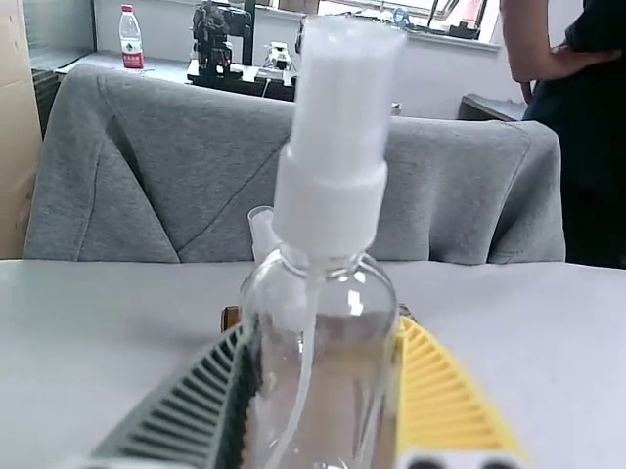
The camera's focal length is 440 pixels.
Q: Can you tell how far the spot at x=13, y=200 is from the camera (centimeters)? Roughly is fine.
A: 101
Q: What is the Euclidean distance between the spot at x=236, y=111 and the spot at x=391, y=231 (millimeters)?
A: 205
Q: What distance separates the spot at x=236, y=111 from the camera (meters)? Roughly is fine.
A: 0.36
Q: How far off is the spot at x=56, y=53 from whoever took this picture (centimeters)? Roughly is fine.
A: 138
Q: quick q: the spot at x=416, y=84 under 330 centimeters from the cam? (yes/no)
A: Yes.
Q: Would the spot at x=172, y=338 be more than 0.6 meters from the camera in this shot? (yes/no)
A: No.
